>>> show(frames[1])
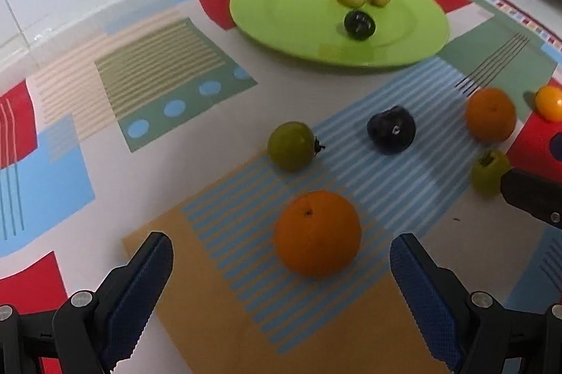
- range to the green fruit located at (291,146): 170 mm.
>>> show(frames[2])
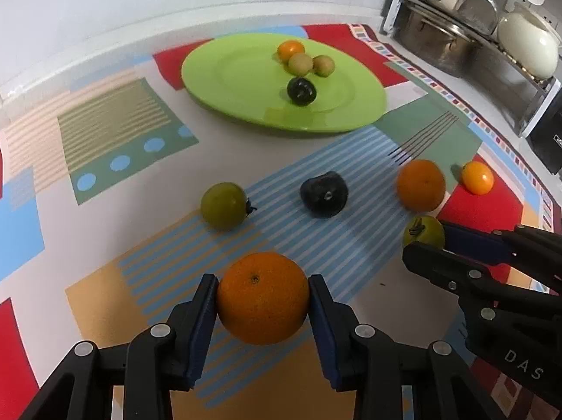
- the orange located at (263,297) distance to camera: 94 mm.
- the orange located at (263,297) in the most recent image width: 37 mm.
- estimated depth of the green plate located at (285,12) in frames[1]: 283 mm.
